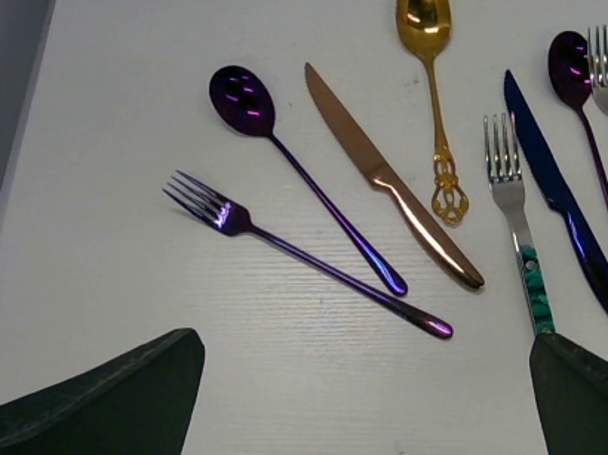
[request] In a left-right mirrored copy of the photo, which side of the purple spoon near (239, 97) is the copper knife near (361, 150) on, right or left?
[reply] Left
[request] Swinging the camera to the left, is the gold spoon near (424, 17) lost from view earlier or later than the middle of the current shot?
[reply] Earlier
[request] Rotate this picture by 180°. Which side is the purple spoon near (239, 97) on relative to the copper knife near (361, 150), right or left?
[reply] Right
[request] If you stood beside the camera facing the same way as the lens, which side is the gold spoon near (424, 17) on, right or left?
[reply] Right
[request] Suppose the arm on whichever side of the frame is closer handles the dark blue knife near (552, 186). Is that the right-side arm?
[reply] Yes
